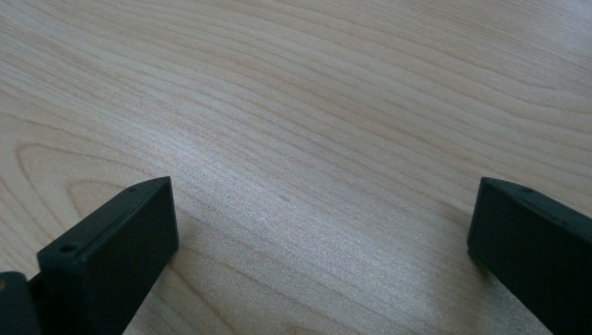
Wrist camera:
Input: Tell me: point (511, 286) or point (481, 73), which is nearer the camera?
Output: point (511, 286)
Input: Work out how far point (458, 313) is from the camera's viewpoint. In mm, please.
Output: 87
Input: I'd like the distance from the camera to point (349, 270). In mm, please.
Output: 93
